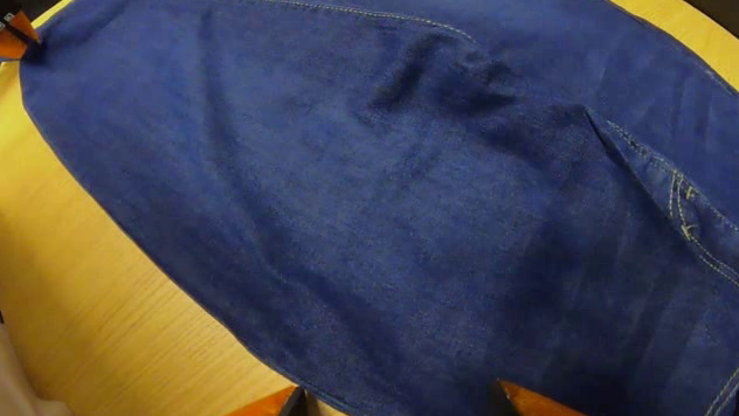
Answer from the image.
1. How far into the scene is the spot at pixel [492, 20], counting from the camera, in millimetres? A rough figure will do.
approximately 215 millimeters
2. From the camera, how far is the spot at pixel [76, 244], in millimetres? A rough figure will do.
approximately 174 millimeters
3. If you measured straight from the spot at pixel [621, 146] to the spot at pixel [492, 20] with a ruler, what would you get, in millimetres? A rough figure will do.
approximately 130 millimeters
